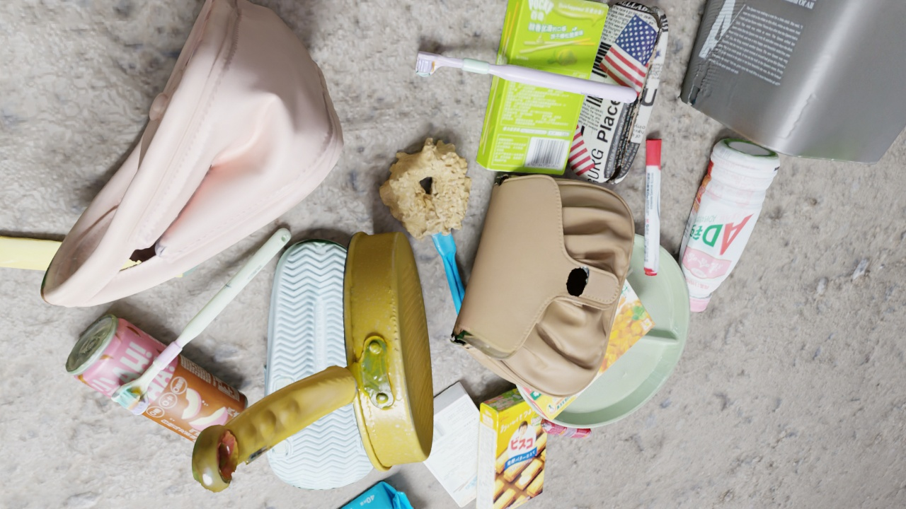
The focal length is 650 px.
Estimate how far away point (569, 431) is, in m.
0.77
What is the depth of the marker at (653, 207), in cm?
68.1
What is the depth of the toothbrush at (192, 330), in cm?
53.2
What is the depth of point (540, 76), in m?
0.53
